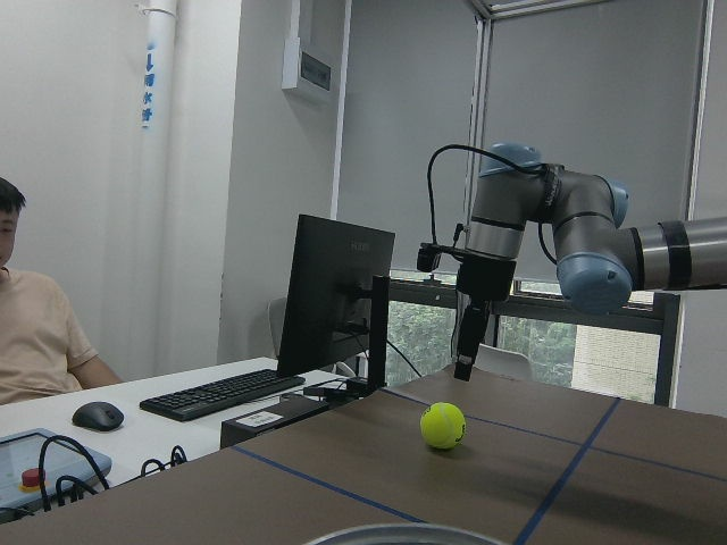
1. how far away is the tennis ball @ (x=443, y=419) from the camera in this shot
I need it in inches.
30.9
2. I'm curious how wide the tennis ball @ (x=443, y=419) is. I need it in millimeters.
66
